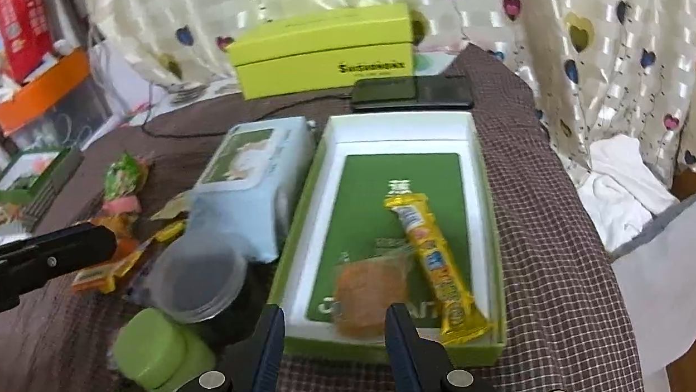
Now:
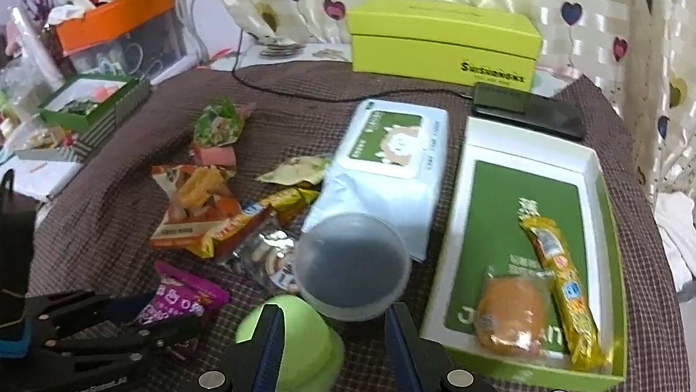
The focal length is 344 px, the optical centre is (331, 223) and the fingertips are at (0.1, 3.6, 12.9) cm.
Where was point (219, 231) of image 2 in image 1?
[117, 269]
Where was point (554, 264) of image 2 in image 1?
[413, 238]
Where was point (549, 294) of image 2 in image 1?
[408, 269]
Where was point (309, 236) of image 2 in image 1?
[162, 259]
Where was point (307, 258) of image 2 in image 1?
[161, 276]
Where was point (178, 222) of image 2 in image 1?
[93, 267]
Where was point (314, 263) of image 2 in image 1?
[166, 279]
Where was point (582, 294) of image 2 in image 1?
[450, 262]
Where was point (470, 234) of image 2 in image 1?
[335, 226]
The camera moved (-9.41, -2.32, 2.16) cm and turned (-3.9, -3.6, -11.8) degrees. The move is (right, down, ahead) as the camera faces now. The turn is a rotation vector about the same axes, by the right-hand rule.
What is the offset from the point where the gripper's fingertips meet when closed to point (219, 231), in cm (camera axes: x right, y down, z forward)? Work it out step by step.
In image 1: (117, 269)
Lens distortion: too large to triangulate
Depth by eye ≈ 26.5 cm
Right of the camera ≈ -8.9 cm
Down from the camera ≈ 0.7 cm
From the fingertips = (right, down, depth) - fingertips = (-8.9, 0.7, 26.5) - (0.1, 3.6, 12.9) = (-9.0, -2.9, 13.6) cm
Would the fingertips close on that exact spot? no
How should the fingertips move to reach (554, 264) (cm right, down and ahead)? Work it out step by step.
In image 1: (413, 238)
Lens distortion: too large to triangulate
Depth by eye ≈ 21.8 cm
Right of the camera ≈ 16.8 cm
Down from the camera ≈ 3.1 cm
From the fingertips = (right, down, depth) - fingertips = (16.8, 3.1, 21.8) - (0.1, 3.6, 12.9) = (16.7, -0.5, 8.9) cm
Would the fingertips close on that exact spot? no
